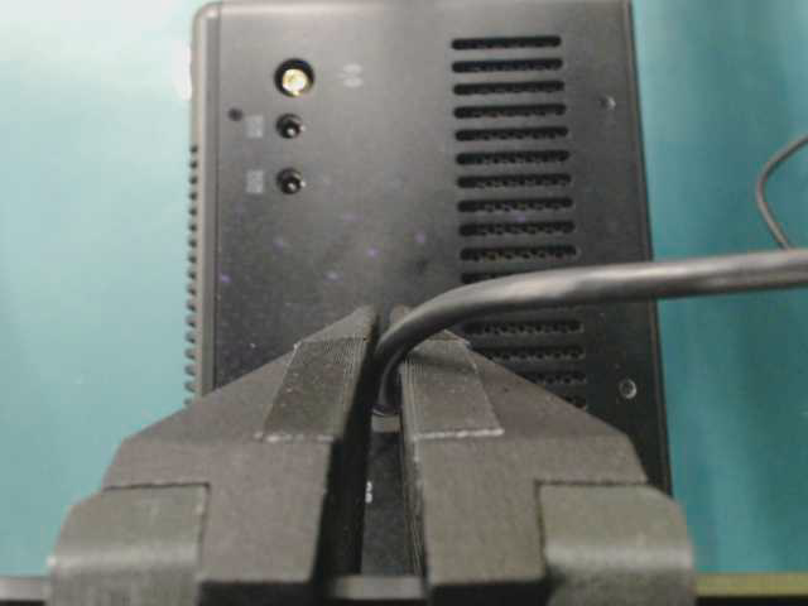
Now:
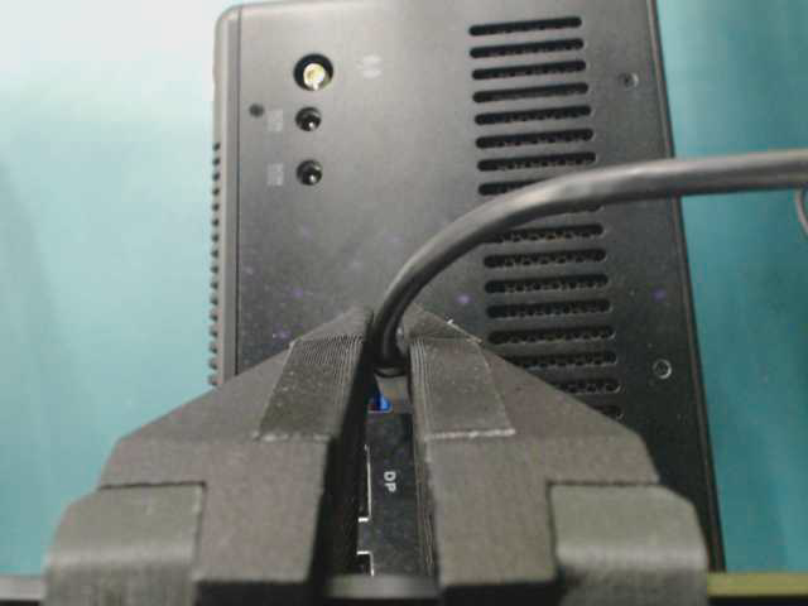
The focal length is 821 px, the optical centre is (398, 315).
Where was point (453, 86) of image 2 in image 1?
[434, 100]
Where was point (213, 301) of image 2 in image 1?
[191, 307]
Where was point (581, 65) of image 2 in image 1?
[560, 84]
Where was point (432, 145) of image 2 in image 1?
[412, 159]
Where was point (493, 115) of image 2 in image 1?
[472, 131]
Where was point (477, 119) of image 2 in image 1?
[457, 135]
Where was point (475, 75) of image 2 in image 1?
[456, 89]
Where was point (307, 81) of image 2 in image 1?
[287, 86]
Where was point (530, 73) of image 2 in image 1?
[510, 91]
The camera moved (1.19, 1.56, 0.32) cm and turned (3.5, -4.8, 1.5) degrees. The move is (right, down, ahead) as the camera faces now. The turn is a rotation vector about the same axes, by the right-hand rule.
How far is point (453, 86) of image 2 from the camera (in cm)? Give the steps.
In image 1: (434, 100)
Lens distortion: small
With the camera's turn undone = (434, 100) rotated by (-3.5, 4.8, -1.5) degrees = (497, 150)
Disparity in y = 150 - 86 = 64 px
Pixels from centre = 150 - 315 = -165 px
Depth = (focal length * move down - pixels from centre * move ahead) / disparity = (821 * 1.56 - (-165) * 0.32) / 64 = (1280.76 - (-52.8)) / 64 = 1333.56 / 64 = 20.8 cm
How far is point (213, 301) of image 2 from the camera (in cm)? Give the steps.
In image 1: (191, 307)
Lens distortion: small
With the camera's turn undone = (191, 307) rotated by (-3.5, 4.8, -1.5) degrees = (263, 361)
Disparity in y = 361 - 301 = 60 px
Pixels from centre = 361 - 315 = 46 px
Depth = (focal length * move down - pixels from centre * move ahead) / disparity = (821 * 1.56 - 46 * 0.32) / 60 = (1280.76 - 14.72) / 60 = 1266.04 / 60 = 21.1 cm
